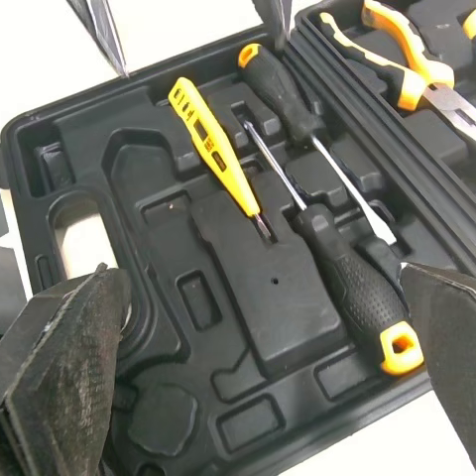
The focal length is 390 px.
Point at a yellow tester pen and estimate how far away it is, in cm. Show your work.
Position in the image: (211, 141)
Edges: (209, 167), (233, 152)
Span in pixels = √((233 - 209)² + (167 - 152)²) = 28 px
True span ≈ 1.6 cm
Depth = focal length · true span / span in pixels = 390 · 1.6 / 28 = 22.3 cm
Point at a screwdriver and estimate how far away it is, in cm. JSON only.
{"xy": [264, 71], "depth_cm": 23.3}
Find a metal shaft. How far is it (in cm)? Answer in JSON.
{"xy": [381, 228], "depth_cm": 18.3}
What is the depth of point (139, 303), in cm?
17.1
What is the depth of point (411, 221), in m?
0.18
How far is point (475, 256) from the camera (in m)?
0.16
